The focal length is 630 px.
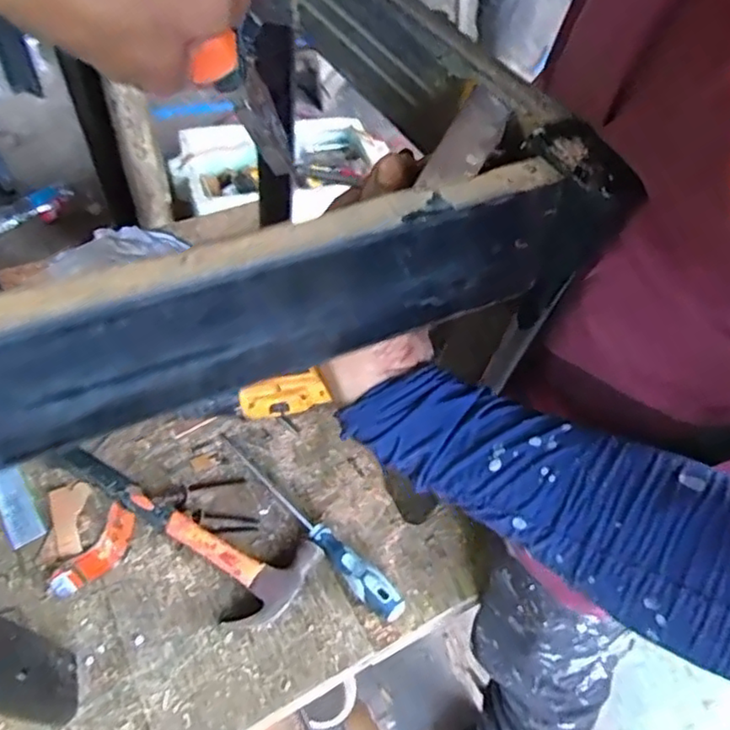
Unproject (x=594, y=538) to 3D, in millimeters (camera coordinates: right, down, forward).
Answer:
(103, 77, 281)

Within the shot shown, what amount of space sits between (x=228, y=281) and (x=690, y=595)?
0.223m

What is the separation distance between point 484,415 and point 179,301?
0.164 meters

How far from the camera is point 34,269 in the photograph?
78.9 centimetres

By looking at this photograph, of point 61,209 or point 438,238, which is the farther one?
point 61,209

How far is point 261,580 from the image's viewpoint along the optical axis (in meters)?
0.567

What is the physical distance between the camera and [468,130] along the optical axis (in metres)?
0.300

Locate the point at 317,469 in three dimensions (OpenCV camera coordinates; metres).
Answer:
(-0.049, 0.108, 0.653)

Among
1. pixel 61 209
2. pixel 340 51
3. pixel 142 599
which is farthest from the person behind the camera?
pixel 61 209

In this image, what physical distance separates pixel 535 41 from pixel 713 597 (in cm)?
228.3

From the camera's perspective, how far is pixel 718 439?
1.069 ft

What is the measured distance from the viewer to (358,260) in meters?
0.250

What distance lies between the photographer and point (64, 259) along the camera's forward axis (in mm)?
795

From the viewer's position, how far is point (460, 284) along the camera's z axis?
0.966 feet

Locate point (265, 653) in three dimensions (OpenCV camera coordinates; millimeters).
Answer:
(-86, 250, 545)

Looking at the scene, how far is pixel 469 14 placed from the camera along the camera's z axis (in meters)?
2.090

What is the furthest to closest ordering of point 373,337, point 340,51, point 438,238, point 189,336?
1. point 340,51
2. point 373,337
3. point 438,238
4. point 189,336

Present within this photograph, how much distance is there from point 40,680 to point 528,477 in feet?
1.521

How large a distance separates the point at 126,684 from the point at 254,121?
1.530 ft

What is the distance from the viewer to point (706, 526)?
0.879 ft

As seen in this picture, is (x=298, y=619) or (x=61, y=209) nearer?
(x=298, y=619)

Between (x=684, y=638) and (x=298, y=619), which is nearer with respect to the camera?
(x=684, y=638)

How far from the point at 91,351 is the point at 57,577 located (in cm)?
42.4
